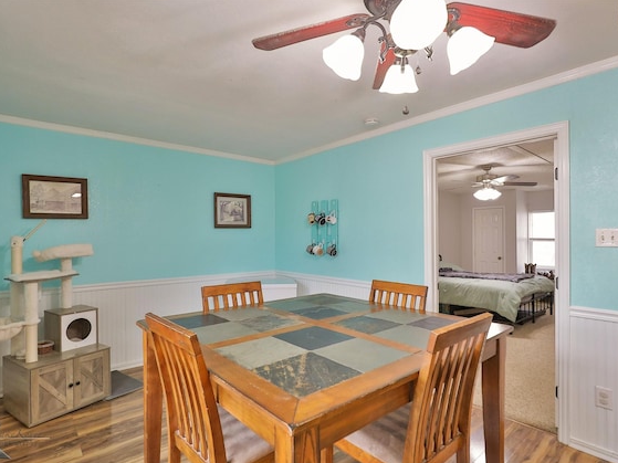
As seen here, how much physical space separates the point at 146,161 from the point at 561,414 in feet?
12.5

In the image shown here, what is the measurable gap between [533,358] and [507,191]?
4660mm

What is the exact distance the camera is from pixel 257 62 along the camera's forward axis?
77.6 inches

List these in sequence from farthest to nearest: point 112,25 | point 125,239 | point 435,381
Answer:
point 125,239 → point 112,25 → point 435,381

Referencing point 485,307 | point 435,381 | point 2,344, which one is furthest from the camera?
point 485,307

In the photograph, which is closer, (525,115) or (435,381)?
(435,381)

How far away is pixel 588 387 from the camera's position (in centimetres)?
202

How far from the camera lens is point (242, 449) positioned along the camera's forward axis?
1.28m

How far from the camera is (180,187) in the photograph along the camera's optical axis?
3724 millimetres

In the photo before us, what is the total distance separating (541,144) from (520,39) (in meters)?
2.78

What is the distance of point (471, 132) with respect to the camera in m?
2.58

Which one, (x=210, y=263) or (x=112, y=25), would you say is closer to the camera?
(x=112, y=25)

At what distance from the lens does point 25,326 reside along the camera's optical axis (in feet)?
8.08

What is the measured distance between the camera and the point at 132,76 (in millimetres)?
2139

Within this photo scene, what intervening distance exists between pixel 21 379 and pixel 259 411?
7.75 ft

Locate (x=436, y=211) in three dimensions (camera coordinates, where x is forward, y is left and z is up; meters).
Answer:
(2.83, -1.01, 0.16)

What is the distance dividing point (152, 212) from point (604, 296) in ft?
11.8

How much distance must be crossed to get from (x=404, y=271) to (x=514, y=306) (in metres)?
2.34

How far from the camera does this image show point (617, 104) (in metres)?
1.94

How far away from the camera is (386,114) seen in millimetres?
2844

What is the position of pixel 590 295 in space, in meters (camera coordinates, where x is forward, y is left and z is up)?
(2.03, -1.61, -0.37)

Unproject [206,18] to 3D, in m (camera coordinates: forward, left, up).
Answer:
(1.58, 0.45, 0.94)

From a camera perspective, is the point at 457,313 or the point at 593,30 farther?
the point at 457,313
